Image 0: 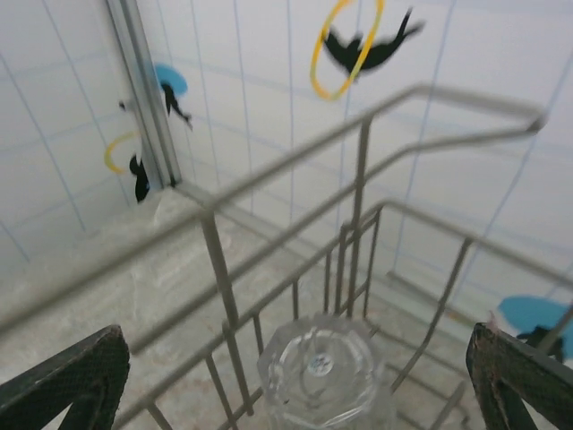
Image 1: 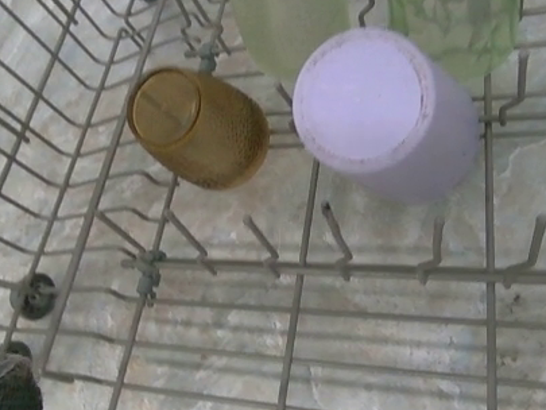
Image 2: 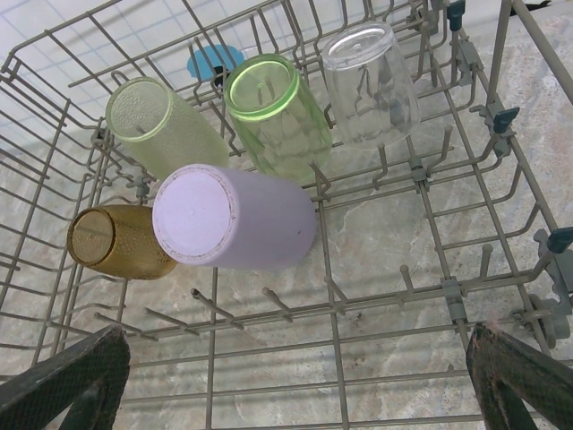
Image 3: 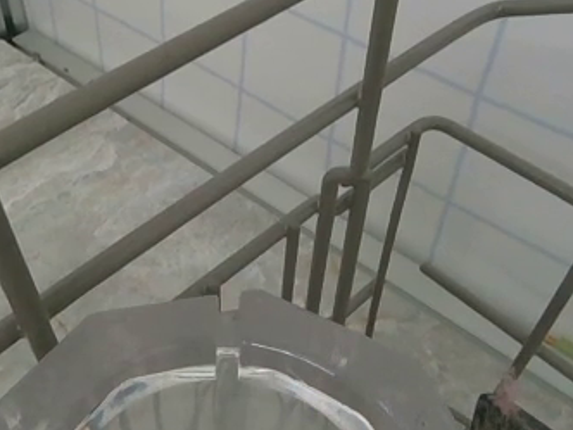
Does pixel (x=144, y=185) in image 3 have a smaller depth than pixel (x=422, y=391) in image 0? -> no
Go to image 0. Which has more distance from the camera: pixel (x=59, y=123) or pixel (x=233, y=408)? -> pixel (x=59, y=123)
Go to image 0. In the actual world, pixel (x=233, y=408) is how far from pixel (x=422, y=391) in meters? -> 0.163 meters
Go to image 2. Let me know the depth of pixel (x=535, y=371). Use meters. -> 0.068 meters
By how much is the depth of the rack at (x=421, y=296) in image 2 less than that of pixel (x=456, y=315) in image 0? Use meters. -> 0.113 meters
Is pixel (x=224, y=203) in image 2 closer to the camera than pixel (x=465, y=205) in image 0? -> yes
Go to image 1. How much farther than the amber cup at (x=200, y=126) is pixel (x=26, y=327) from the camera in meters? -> 0.107 meters
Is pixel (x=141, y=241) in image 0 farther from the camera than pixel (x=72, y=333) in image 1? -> yes
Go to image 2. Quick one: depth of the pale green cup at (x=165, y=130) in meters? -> 0.278 meters
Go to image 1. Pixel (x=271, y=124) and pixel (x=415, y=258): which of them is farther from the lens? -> pixel (x=271, y=124)
